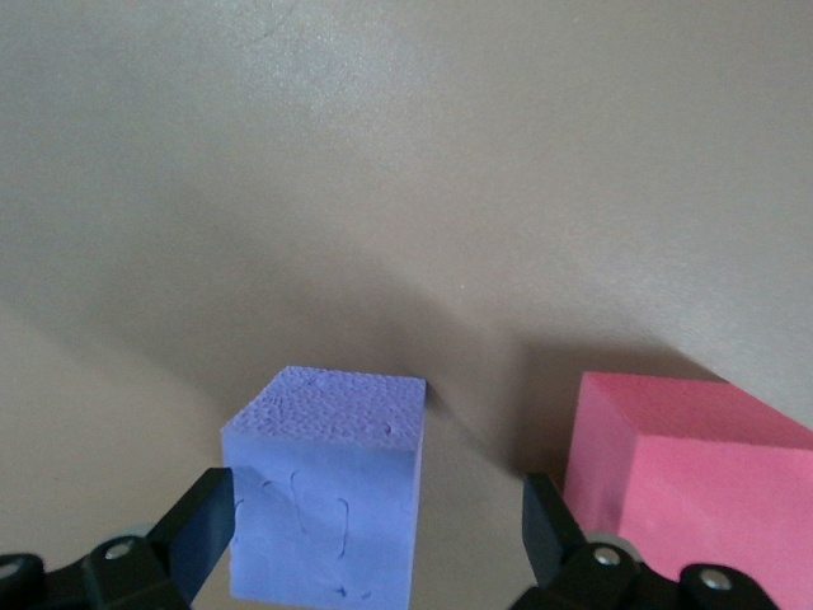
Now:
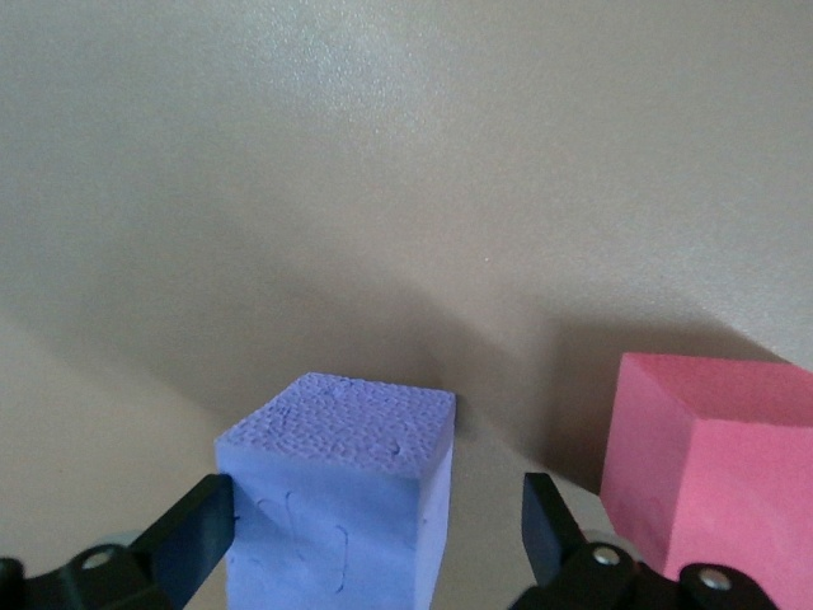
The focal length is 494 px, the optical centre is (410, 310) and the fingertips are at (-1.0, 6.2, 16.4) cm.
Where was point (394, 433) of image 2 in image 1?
[382, 415]
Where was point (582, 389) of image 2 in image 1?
[546, 401]
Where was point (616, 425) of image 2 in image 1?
[577, 435]
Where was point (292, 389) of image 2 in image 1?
[277, 381]
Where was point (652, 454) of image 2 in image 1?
[605, 463]
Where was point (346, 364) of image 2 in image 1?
[322, 357]
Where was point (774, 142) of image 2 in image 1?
[714, 189]
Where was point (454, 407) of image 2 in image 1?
[425, 392]
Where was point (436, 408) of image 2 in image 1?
[412, 393]
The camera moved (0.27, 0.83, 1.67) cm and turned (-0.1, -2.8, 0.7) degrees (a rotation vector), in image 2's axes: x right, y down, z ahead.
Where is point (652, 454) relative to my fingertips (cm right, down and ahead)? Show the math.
Same point in image 1: (605, 463)
Lens distortion: small
Corrected for the turn = (605, 463) rotated by (0.1, 2.8, -0.7) degrees = (635, 463)
Shift in x = 635 - 652 = -17 px
Pixels from centre = 635 - 410 = 225 px
Depth = (focal length * move right - pixels from centre * move ahead) / shift = (494 * 0.27 - 225 * 1.67) / (-17) = (133.38 - 375.75) / (-17) = -242.37 / (-17) = 14.3 cm
Right of the camera = (x - centre x) * depth / focal length = (652 - 410) * 14.3 / 494 = 7.0 cm
Down from the camera = (y - centre y) * depth / focal length = (454 - 310) * 14.3 / 494 = 4.2 cm
Offset = (right, down, depth) - fingertips = (7.0, 4.2, 14.3) - (-1.0, 6.2, 16.4) = (8.0, -2.0, -2.1) cm
Between the fingers? no
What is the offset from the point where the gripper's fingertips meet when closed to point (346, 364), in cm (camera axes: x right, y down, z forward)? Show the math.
Same point in image 1: (322, 357)
Lens distortion: too large to triangulate
Depth by eye: about 19.1 cm
Right of the camera = (x - centre x) * depth / focal length = (346 - 410) * 19.1 / 494 = -2.5 cm
Down from the camera = (y - centre y) * depth / focal length = (364 - 310) * 19.1 / 494 = 2.1 cm
Offset = (right, down, depth) - fingertips = (-2.5, 2.1, 19.1) - (-1.0, 6.2, 16.4) = (-1.5, -4.1, 2.7) cm
Between the fingers? no
